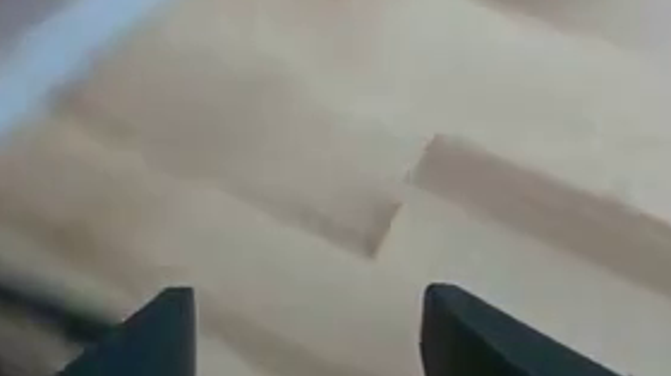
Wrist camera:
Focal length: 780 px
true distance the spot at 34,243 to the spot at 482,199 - 143 millimetres
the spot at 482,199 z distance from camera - 237 millimetres
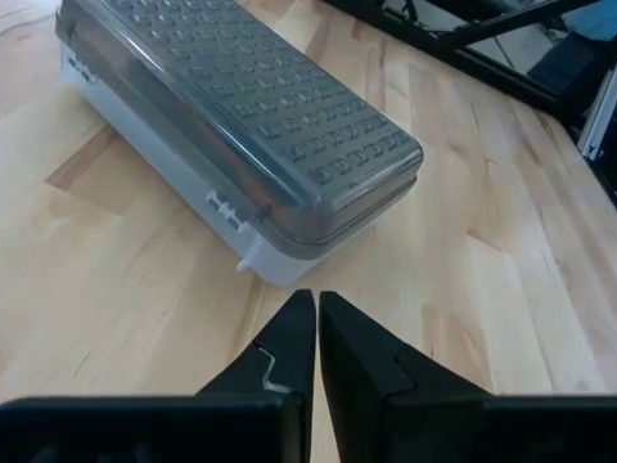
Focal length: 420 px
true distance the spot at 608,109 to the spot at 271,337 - 670 millimetres
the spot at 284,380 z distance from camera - 61 millimetres
